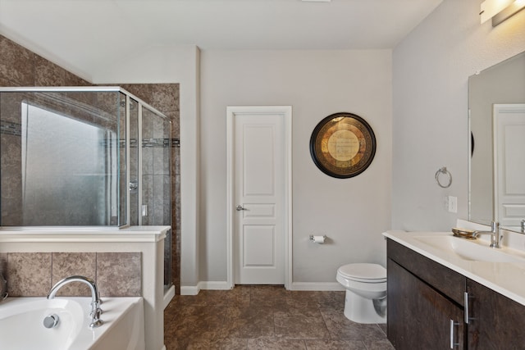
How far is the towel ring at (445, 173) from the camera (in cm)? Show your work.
Edges: (443, 166), (443, 188)
True size: about 17.5 cm
Apparent size = 188 - 166 = 22 px
Focal length: about 260 px
Distance from the camera = focal length * true size / apparent size = 260 * 17.5 / 22 = 206.8 cm
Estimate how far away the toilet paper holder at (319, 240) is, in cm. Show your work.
Edges: (309, 238), (326, 239)
True size: about 18.3 cm
Apparent size = sqrt((326 - 309)^2 + (239 - 238)^2) = 17 px
Distance from the camera = focal length * true size / apparent size = 260 * 18.3 / 17 = 279.9 cm
